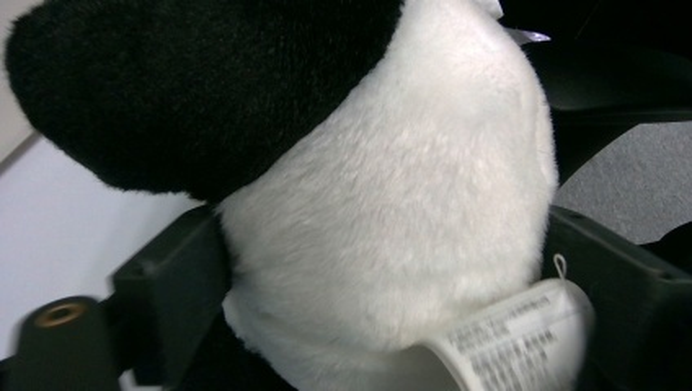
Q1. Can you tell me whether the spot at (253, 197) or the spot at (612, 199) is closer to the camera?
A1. spot at (253, 197)

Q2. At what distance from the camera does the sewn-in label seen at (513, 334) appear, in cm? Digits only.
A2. 7.1

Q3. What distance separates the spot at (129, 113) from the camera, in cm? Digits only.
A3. 7.3

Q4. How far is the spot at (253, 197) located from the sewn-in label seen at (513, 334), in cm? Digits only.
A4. 6.2

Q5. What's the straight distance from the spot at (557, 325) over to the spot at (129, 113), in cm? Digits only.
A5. 9.9

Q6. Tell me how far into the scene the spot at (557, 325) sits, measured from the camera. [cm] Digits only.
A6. 7.3

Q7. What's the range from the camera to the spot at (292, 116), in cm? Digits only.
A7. 8.0

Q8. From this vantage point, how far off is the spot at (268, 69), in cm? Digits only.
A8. 7.7

